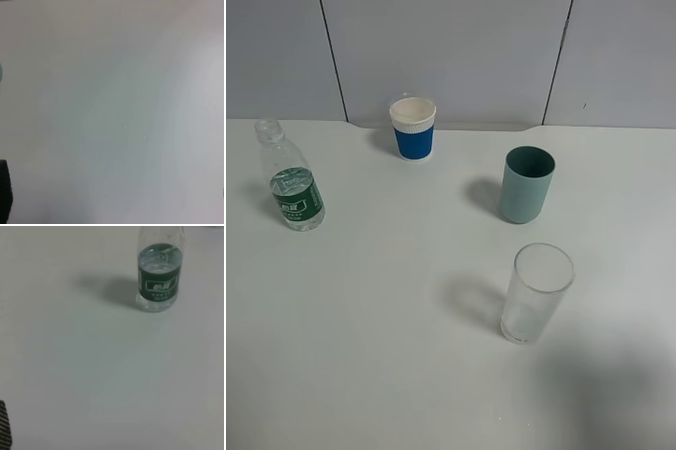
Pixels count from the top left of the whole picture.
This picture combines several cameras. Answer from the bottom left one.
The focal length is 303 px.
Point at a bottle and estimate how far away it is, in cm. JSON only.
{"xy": [159, 273], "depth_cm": 39.1}
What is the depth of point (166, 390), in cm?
36.9
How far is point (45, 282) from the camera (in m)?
0.530
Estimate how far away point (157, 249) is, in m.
0.379
